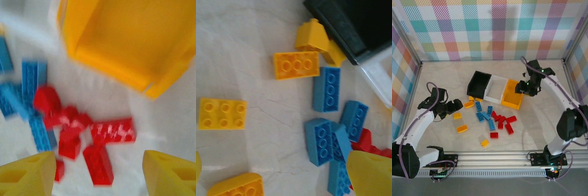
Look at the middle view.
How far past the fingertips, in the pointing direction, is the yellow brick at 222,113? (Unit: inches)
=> 2.9 in
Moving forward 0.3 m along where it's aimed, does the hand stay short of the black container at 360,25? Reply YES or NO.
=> NO
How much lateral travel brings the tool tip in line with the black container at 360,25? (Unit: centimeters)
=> Right 11.4 cm
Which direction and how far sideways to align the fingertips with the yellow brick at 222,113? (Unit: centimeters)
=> Left 5.2 cm
